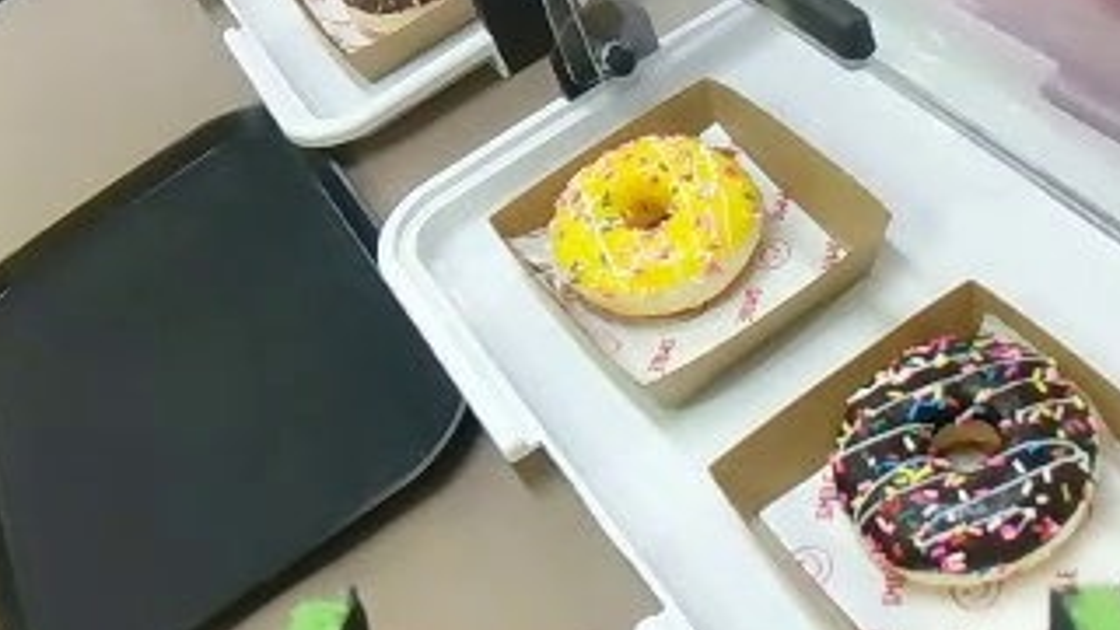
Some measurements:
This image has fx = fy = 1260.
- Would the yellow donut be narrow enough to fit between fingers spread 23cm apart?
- yes
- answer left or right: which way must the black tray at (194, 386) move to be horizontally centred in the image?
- right
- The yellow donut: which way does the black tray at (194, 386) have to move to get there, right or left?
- right
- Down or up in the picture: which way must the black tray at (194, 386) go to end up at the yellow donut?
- up
